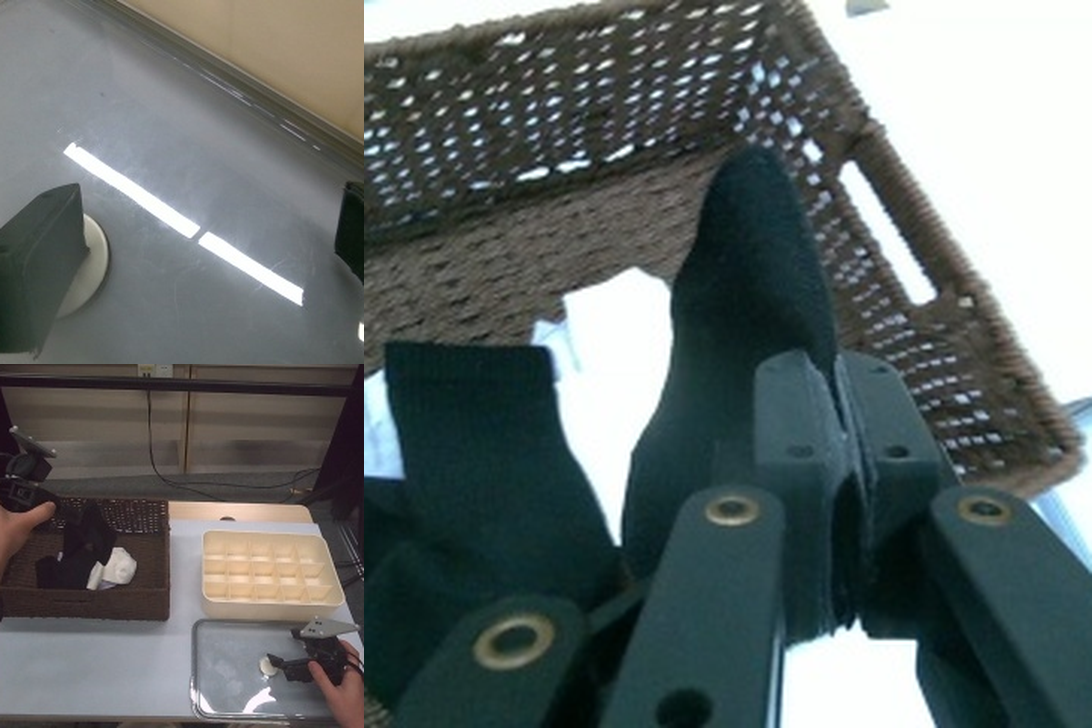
### Depth comparison between pixel (468,320) and pixel (465,517): which is farther?
pixel (468,320)

### The white cloth @ (608,323) is how far from the camera (centimeters)?
32.1 cm

### Is pixel (574,544) further back in the scene than pixel (789,141)? (yes/no)
no

### What's the depth to pixel (429,468) (centimeters)?
26.9 cm

### How far does the camera sit from pixel (592,462) (centimeters)?
31.6 cm

### What's the camera's distance to pixel (580,507) (centimeters)?
29.3 cm

### Next, the distance between pixel (592,462) and the white cloth @ (608,323). Answer in centimeters.
6.7 cm

